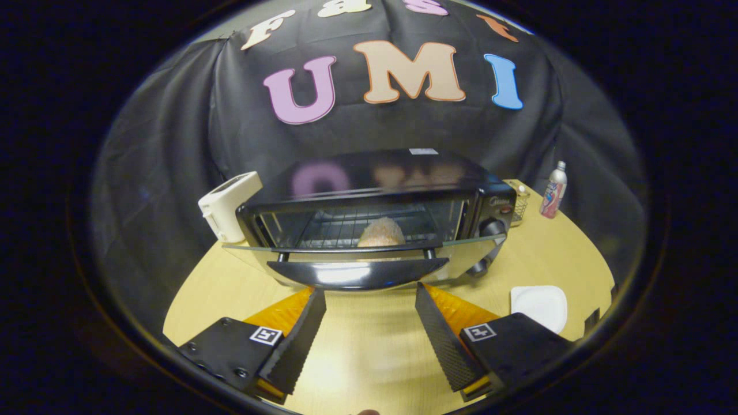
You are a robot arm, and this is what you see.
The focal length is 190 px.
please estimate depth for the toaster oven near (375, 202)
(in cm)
16.8
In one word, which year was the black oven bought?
Unknown
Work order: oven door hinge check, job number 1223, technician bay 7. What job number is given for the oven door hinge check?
Job number 1223
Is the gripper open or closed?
The gripper is open.
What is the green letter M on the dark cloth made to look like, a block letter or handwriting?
The letter M is tan or orange rather than green, and it is a block letter.
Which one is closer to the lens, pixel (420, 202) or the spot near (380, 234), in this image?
pixel (420, 202)
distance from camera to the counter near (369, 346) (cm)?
19.2
